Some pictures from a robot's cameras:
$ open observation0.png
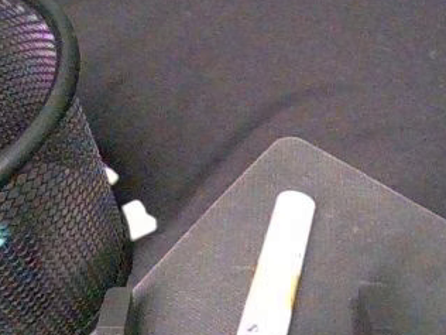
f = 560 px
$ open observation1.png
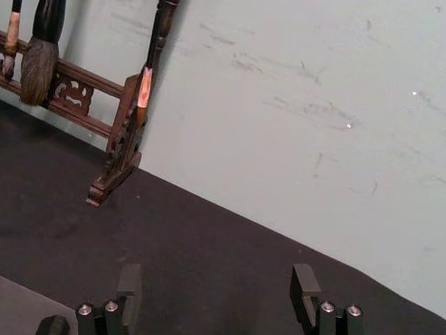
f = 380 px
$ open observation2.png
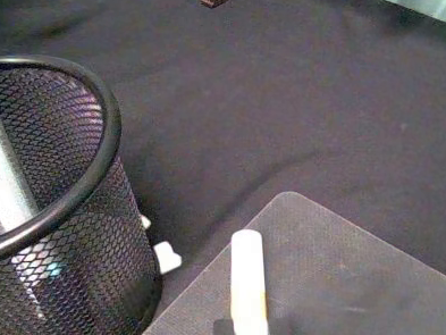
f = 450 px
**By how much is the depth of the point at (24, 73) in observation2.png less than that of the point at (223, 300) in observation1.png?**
0.161 m

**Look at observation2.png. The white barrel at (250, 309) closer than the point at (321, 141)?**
yes

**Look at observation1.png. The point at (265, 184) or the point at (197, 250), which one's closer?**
the point at (197, 250)

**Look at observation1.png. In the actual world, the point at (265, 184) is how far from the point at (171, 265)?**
0.142 m

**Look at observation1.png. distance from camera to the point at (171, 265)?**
0.331 m

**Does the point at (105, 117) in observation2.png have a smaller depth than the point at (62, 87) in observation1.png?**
yes

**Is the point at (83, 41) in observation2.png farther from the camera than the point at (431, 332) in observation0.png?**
yes

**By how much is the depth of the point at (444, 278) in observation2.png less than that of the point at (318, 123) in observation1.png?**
0.179 m

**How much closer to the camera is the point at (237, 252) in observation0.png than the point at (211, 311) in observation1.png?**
0.098 m

